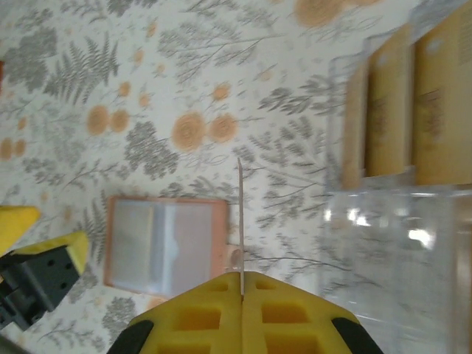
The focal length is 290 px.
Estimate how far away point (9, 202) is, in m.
0.443
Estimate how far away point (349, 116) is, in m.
0.219
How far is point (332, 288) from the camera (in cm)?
22.8
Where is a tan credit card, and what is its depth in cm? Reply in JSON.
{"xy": [389, 101], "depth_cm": 17.1}
